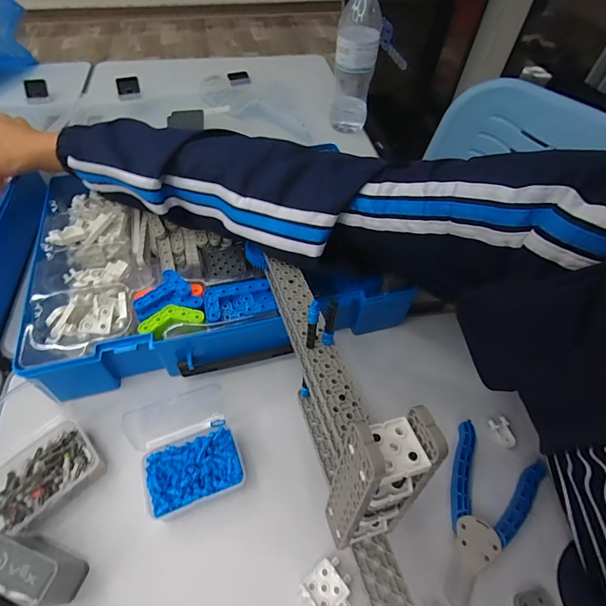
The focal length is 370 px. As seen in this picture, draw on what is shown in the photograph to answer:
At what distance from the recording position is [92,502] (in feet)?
0.988

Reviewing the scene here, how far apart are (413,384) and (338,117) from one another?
481 mm

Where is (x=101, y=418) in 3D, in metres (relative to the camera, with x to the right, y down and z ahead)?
(-0.182, 0.103, 0.338)

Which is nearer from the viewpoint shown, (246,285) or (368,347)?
(246,285)

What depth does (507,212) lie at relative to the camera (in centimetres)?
21.0

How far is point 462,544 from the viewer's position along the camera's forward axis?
29.6cm

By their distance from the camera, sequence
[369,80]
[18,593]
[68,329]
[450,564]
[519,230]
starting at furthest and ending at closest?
[369,80] > [68,329] > [450,564] > [18,593] > [519,230]

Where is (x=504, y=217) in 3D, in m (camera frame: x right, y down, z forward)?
(0.113, -0.049, 0.212)

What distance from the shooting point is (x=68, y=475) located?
29.3 cm

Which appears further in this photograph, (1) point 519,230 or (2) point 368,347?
(2) point 368,347

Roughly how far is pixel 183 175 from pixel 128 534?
11.79 inches

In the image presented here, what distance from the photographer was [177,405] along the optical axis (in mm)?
340

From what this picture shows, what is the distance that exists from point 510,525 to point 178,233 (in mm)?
391

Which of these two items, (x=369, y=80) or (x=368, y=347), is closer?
(x=368, y=347)

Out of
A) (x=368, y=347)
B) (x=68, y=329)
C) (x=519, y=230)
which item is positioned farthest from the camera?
(x=368, y=347)

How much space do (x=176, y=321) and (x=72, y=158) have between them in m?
0.187

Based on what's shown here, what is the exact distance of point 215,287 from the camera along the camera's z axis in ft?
1.154

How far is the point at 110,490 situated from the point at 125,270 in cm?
19.8

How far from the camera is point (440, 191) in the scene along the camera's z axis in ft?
0.797

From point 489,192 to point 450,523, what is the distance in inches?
9.82

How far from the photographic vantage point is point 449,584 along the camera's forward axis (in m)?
0.285

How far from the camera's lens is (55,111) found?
62.3cm

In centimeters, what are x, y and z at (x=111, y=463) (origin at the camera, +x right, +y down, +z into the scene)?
(-16.0, 13.2, 31.6)
